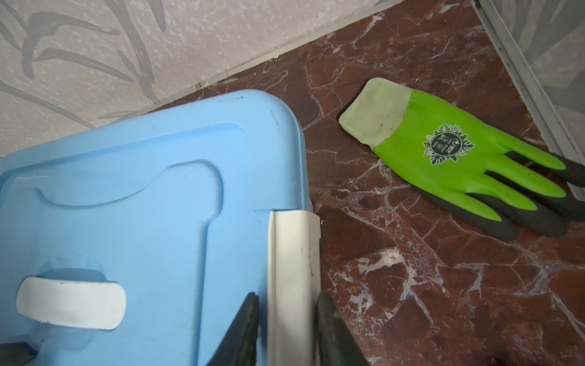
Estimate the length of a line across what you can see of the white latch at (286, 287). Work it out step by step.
Actual span: about 2.3 cm
Edge pixels: (267, 287), (320, 288)
Span in pixels = sqrt((320 - 267)^2 + (288 - 287)^2) = 53 px
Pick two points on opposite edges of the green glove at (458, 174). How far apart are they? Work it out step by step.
Actual span: about 9.4 cm
Edge pixels: (443, 207), (483, 123)
Span in pixels = sqrt((483 - 443)^2 + (207 - 123)^2) = 93 px
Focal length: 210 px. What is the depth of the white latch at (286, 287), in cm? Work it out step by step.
Distance = focal length * actual span / span in pixels = 210 * 2.3 / 53 = 9.1 cm
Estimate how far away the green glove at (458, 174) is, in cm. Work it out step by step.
Distance = focal length * actual span / span in pixels = 210 * 9.4 / 93 = 21.2 cm
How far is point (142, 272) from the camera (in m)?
0.123
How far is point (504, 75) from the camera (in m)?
0.242
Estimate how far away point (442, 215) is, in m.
0.231
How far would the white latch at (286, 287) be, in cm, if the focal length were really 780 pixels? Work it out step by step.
Distance = focal length * actual span / span in pixels = 780 * 2.3 / 53 = 33.8 cm
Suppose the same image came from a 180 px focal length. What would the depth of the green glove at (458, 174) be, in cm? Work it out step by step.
Distance = focal length * actual span / span in pixels = 180 * 9.4 / 93 = 18.2 cm
